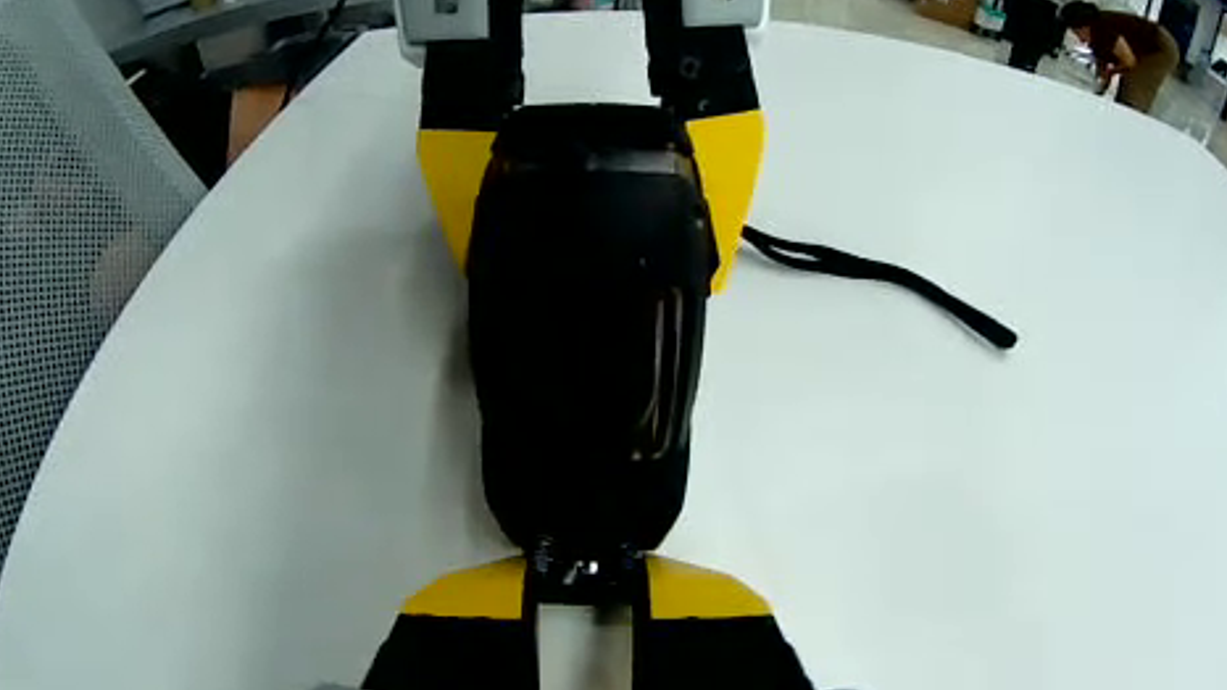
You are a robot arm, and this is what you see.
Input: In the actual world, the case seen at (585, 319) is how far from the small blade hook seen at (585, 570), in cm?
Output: Roughly 5.4 cm in a straight line.
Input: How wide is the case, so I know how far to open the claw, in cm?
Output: My estimate is 4.1 cm.
